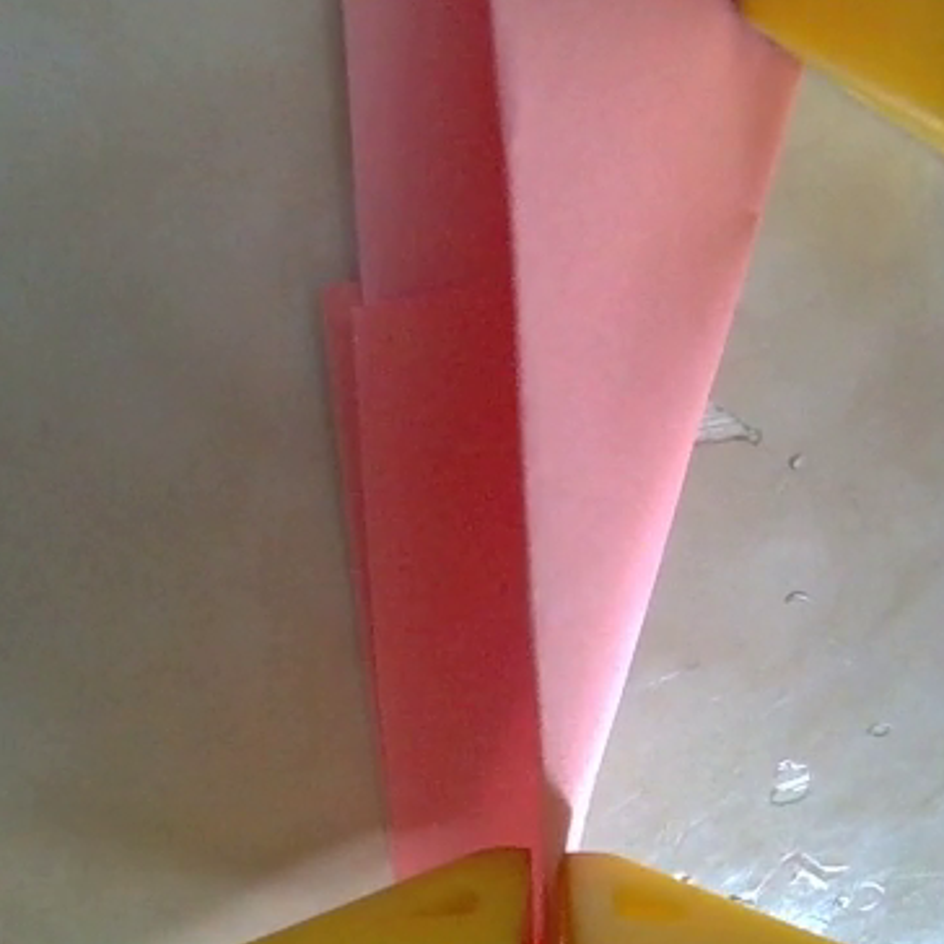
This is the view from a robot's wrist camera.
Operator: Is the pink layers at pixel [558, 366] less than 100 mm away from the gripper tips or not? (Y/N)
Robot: Y
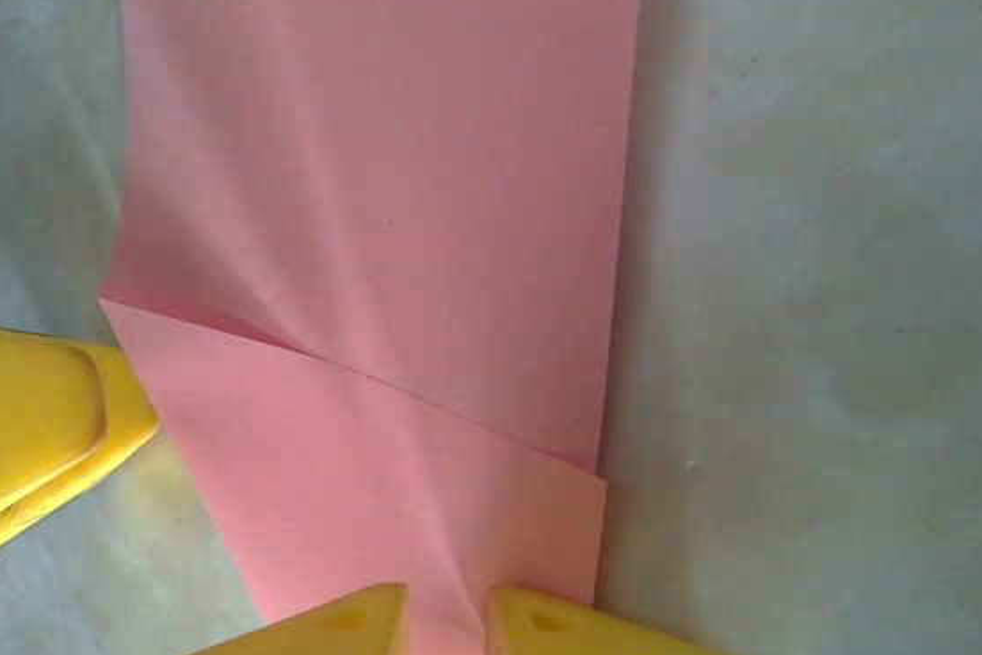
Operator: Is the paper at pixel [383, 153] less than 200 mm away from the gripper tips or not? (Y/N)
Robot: Y
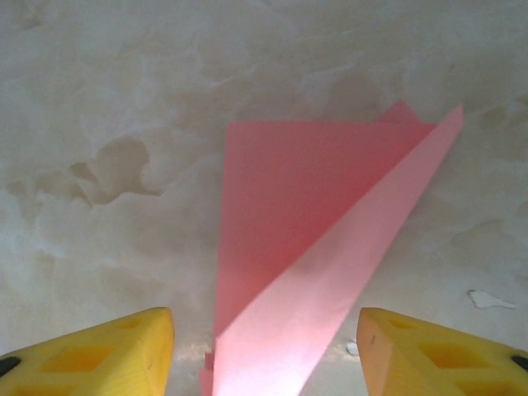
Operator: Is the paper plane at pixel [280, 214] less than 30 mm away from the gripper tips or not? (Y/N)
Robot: N
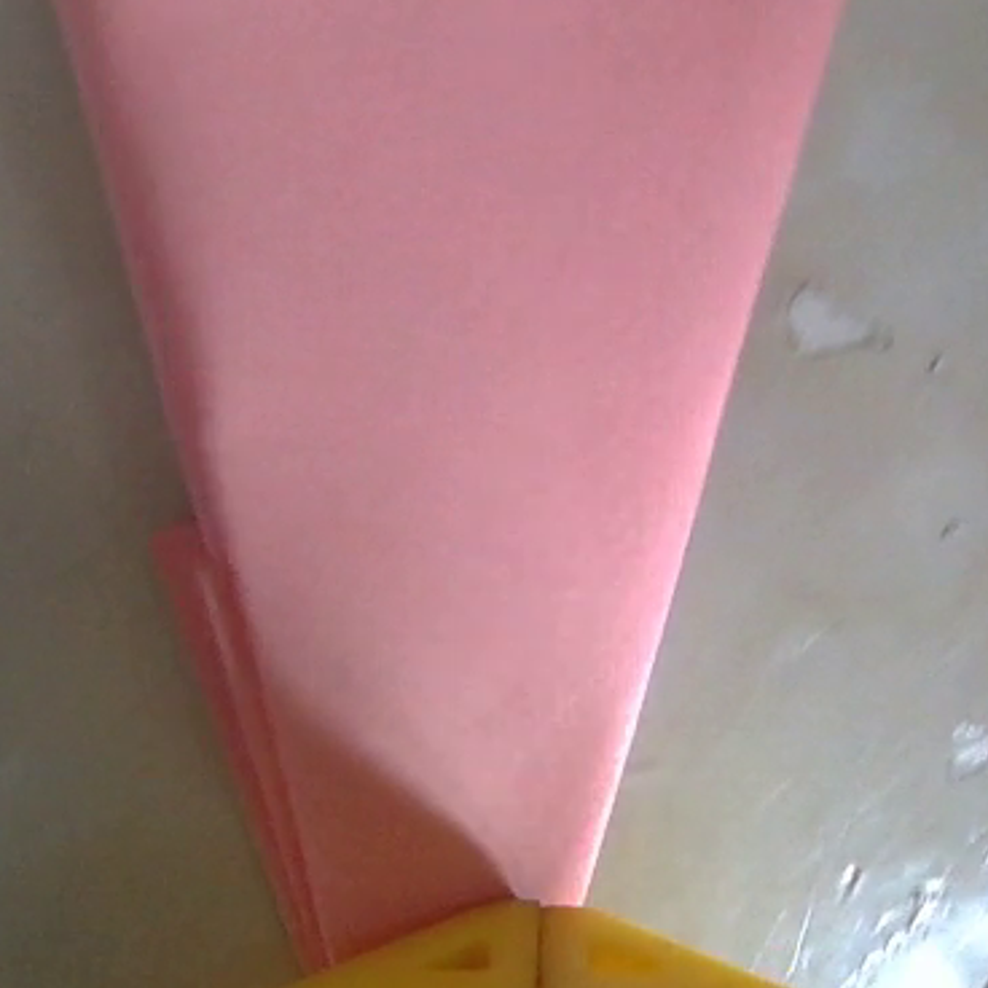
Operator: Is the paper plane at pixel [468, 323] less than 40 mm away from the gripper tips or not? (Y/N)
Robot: N
